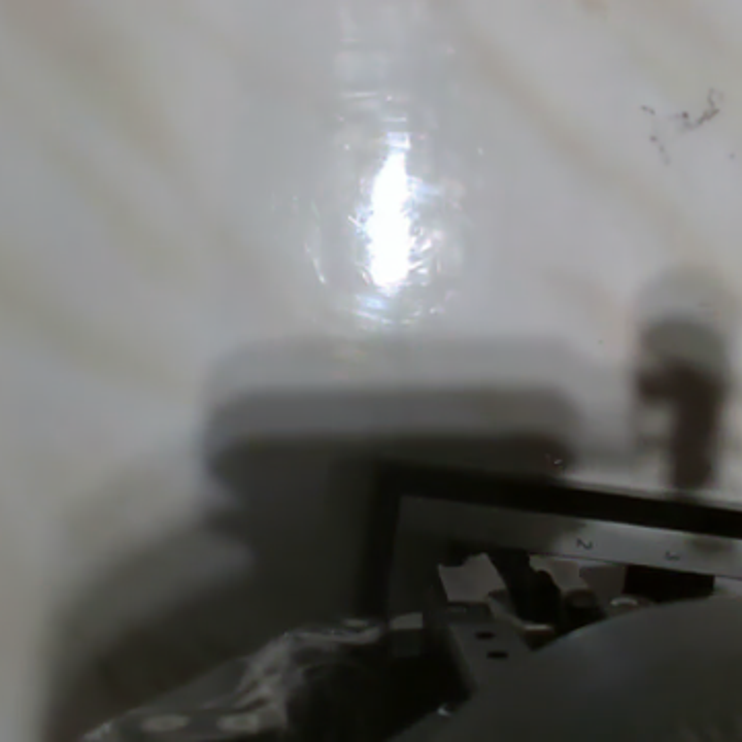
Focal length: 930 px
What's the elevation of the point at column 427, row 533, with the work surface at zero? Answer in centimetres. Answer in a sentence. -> Its height is 1.6 cm.
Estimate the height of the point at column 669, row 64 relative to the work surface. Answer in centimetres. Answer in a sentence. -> It's 0.0 cm up.
